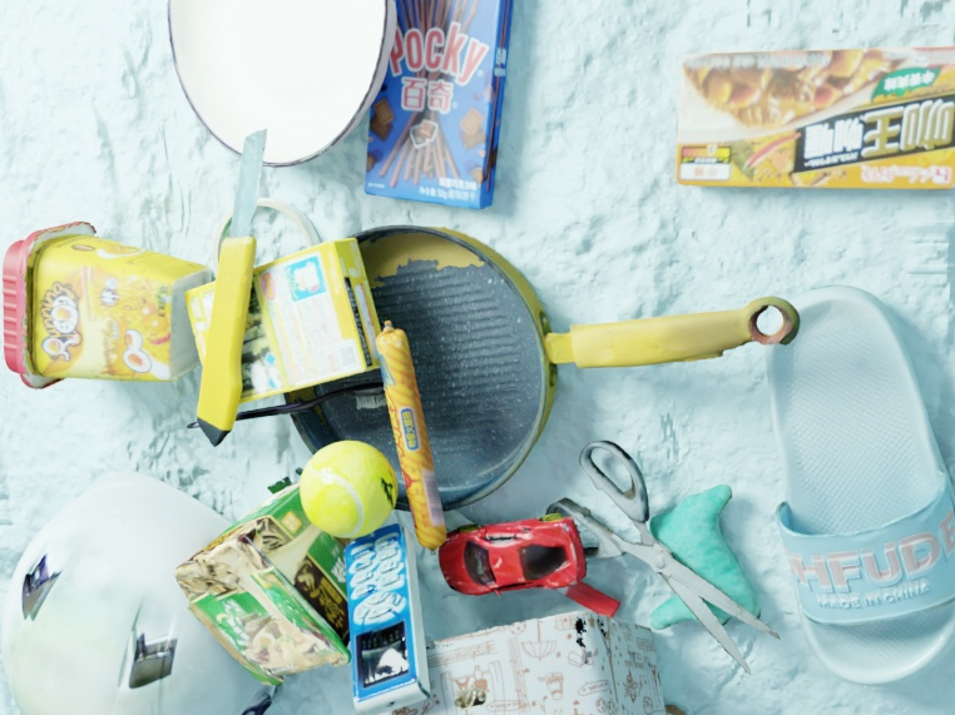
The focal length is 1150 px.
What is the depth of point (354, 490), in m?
0.735
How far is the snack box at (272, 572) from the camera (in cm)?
81.6
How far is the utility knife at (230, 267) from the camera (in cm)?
76.0
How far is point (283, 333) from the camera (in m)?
0.762
